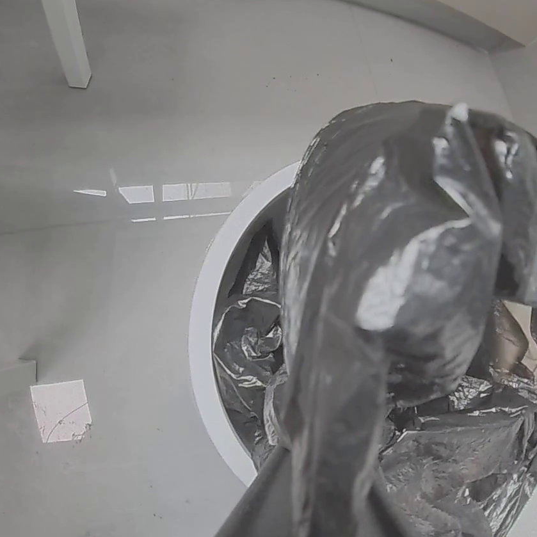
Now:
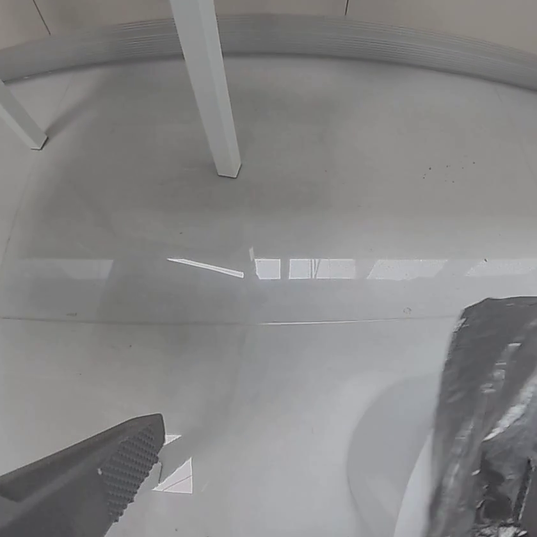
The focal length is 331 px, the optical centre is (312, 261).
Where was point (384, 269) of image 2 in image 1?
[226, 166]
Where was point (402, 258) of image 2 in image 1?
[243, 157]
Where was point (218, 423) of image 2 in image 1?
[83, 316]
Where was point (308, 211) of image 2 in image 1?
[155, 117]
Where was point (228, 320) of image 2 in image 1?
[83, 221]
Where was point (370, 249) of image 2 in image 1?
[213, 149]
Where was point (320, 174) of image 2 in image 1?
[168, 82]
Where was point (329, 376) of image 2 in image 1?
[179, 262]
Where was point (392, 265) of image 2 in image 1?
[234, 164]
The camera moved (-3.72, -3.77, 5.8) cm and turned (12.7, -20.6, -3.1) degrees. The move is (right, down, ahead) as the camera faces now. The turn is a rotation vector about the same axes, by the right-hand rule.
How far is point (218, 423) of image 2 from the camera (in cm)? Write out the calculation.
Same point in image 1: (83, 316)
Lens distortion: too large to triangulate
Depth by eye ≈ 31.2 cm
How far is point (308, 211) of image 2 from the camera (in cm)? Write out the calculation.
Same point in image 1: (155, 117)
Lens distortion: too large to triangulate
Depth by eye ≈ 41.5 cm
